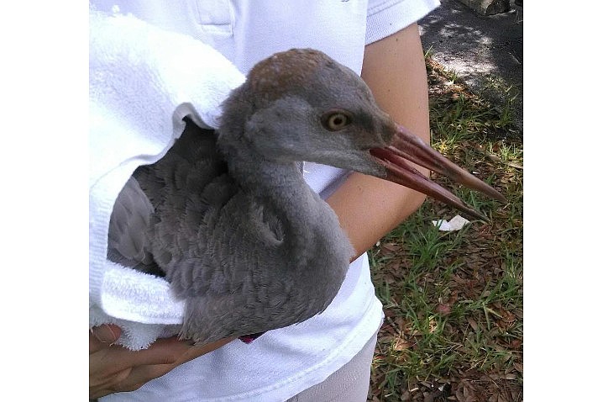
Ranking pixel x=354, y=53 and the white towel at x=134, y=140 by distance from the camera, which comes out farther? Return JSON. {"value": "pixel x=354, y=53"}
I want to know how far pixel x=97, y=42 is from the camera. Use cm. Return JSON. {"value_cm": 87.8}
